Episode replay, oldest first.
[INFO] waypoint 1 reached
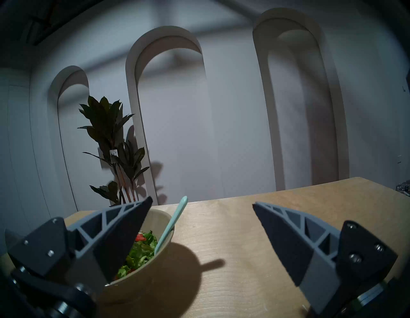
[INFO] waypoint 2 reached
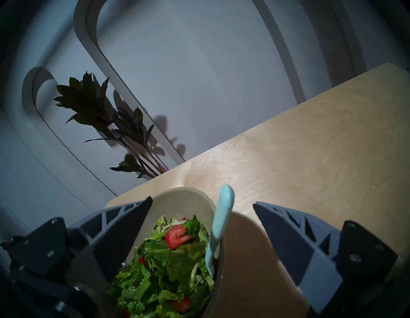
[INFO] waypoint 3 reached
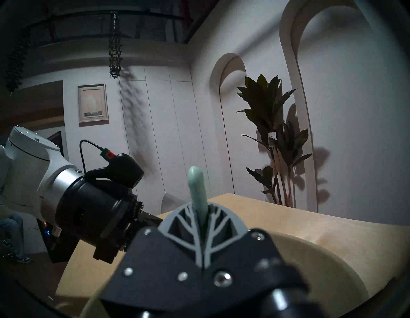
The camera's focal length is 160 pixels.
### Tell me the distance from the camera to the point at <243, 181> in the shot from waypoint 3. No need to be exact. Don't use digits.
Two hundred twenty-five centimetres.

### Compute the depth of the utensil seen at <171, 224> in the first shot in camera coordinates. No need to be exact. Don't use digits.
Twenty-two centimetres.

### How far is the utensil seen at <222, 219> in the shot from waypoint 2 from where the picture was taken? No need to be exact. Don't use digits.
Eleven centimetres.

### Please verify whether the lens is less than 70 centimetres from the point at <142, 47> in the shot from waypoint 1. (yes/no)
No.

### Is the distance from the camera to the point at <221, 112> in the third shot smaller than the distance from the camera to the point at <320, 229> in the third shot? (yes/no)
No.

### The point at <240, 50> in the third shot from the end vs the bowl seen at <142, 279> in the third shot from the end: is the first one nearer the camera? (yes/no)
No.

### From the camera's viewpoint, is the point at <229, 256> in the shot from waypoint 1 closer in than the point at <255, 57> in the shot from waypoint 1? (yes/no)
Yes.

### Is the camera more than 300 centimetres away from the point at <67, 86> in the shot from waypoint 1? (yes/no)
No.

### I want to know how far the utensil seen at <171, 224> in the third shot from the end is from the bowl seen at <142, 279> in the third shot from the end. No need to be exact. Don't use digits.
Eight centimetres.

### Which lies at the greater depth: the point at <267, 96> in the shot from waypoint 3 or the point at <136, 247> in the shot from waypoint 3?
The point at <267, 96> in the shot from waypoint 3.

